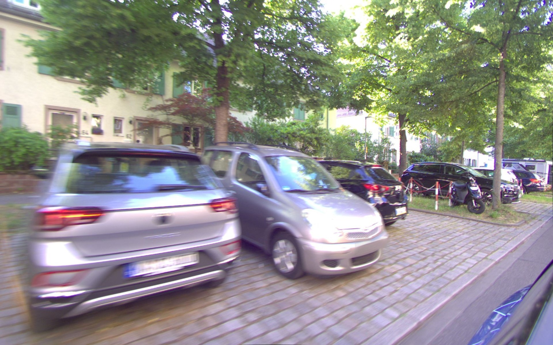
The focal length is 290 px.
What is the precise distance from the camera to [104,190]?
7.26 ft

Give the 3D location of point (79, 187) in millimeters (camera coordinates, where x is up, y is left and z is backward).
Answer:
(-131, 1464, -2167)

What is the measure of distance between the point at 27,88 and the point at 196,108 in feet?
22.3

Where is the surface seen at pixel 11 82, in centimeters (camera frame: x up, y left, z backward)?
(339, 1053, -1154)

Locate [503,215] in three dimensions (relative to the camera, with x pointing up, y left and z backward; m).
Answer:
(-1.30, -6.74, -8.35)

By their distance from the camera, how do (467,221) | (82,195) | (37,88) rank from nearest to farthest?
(82,195) → (467,221) → (37,88)

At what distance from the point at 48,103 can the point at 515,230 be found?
666 inches

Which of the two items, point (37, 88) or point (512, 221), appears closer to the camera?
point (512, 221)

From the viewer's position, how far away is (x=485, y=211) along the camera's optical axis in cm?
876

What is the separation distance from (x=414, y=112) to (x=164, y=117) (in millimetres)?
12290

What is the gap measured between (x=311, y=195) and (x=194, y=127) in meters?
13.6

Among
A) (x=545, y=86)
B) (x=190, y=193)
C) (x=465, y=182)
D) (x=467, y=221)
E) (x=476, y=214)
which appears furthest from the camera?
(x=545, y=86)

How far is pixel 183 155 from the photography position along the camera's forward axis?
9.44ft

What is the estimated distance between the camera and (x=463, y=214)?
827cm

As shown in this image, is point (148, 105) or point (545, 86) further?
point (545, 86)

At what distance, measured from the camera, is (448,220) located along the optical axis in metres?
7.54

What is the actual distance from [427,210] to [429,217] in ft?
3.99

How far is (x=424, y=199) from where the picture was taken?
35.4ft

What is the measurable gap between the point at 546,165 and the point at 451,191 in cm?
2896

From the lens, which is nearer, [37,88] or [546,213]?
[546,213]

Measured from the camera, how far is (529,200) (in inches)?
504

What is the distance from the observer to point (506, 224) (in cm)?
747

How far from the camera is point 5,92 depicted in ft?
37.5
